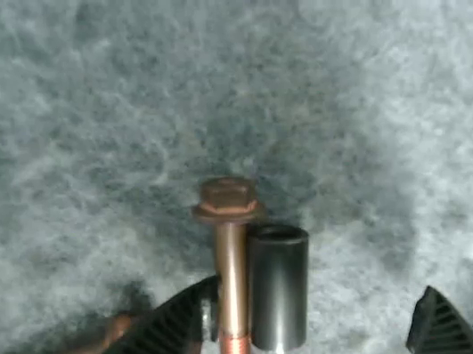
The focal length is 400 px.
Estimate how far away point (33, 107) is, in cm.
11.3
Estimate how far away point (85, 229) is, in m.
0.122
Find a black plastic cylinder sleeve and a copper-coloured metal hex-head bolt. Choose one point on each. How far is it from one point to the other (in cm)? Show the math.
Black plastic cylinder sleeve: pixel (278, 253), depth ≈ 10.8 cm
Copper-coloured metal hex-head bolt: pixel (229, 205), depth ≈ 10.4 cm
Offset across the image ≈ 1.8 cm
Depth offset = 10.8 − 10.4 = 0.4 cm
Total distance = √(offset across the image² + depth offset²) = √(1.8² + 0.4²) = 1.8 cm
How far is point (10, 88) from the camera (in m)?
0.112
